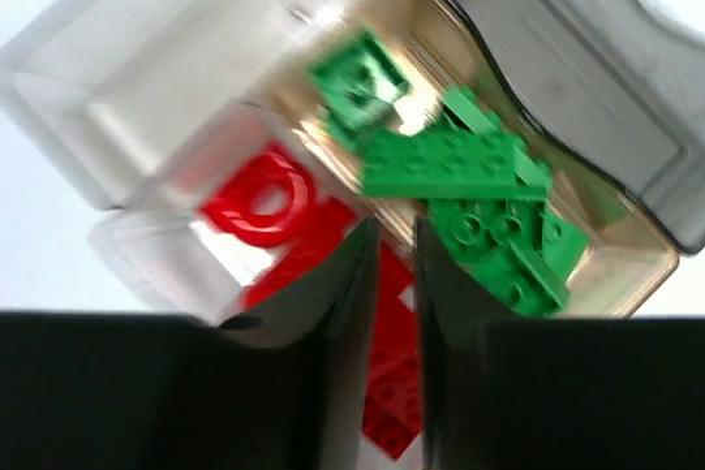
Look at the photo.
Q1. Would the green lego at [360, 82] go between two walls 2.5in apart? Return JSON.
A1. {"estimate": true}

